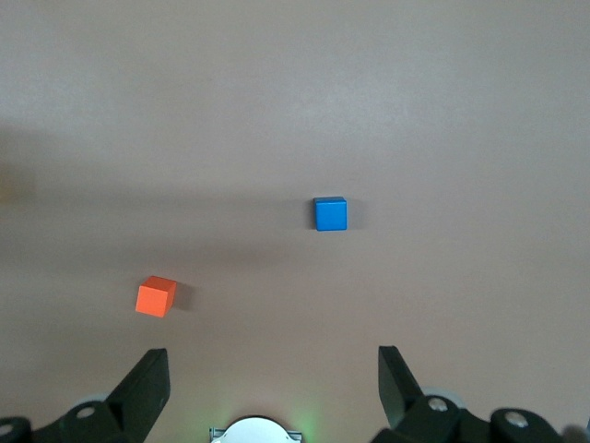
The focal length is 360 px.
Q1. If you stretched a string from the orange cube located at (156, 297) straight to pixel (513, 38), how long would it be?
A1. around 0.73 m

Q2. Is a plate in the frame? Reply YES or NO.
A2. NO

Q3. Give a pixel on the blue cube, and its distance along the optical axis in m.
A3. (330, 212), 0.58 m

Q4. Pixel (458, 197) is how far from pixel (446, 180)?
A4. around 0.04 m

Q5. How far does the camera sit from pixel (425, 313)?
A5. around 0.67 m

